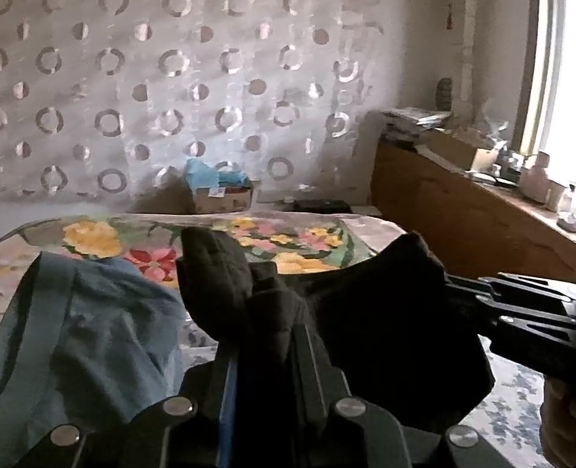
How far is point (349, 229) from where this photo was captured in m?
1.42

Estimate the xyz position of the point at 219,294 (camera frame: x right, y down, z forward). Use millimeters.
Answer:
(-23, 20, 121)

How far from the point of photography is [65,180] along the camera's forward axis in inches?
66.17

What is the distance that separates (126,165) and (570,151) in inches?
90.51

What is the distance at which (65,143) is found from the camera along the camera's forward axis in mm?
1608

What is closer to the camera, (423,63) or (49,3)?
(49,3)

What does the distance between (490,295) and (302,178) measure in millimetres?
1962

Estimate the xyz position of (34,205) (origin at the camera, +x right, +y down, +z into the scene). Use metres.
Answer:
(-1.357, -0.171, 1.664)

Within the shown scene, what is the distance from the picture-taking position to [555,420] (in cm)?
15.7

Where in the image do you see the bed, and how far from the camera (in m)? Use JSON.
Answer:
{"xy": [502, 403], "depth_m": 0.365}

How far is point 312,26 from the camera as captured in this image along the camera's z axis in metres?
1.77

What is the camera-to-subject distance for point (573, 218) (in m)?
1.20

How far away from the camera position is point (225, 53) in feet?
5.61

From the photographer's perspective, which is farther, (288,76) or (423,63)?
(423,63)

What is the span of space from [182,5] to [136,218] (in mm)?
1120

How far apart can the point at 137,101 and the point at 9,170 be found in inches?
31.12

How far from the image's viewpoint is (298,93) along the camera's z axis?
1.91 m

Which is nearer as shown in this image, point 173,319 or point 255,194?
point 173,319
